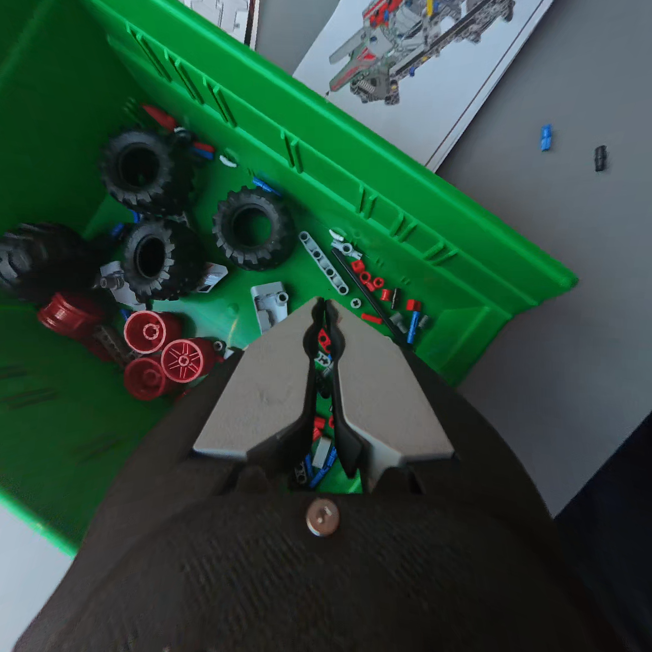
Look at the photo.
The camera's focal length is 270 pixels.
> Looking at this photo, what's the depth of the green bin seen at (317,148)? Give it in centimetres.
12.9 centimetres
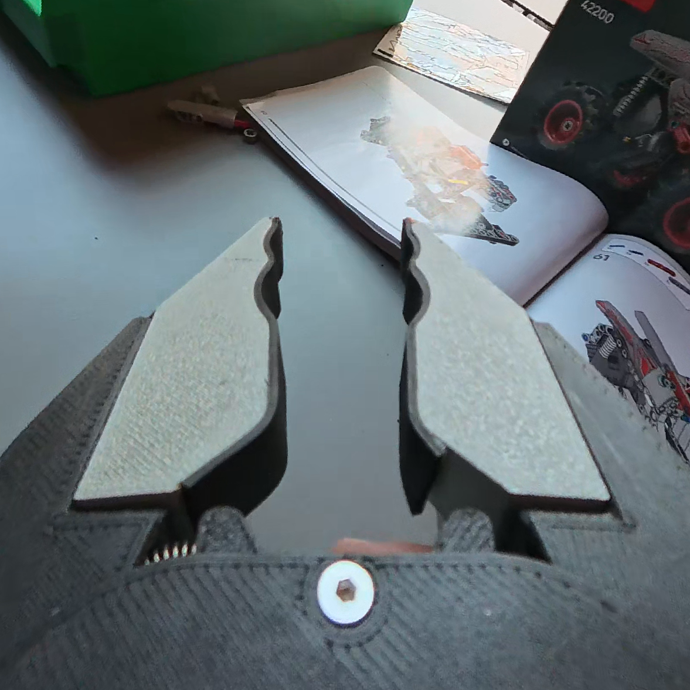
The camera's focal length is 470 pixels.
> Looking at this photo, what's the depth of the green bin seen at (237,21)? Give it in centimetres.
25.2 centimetres
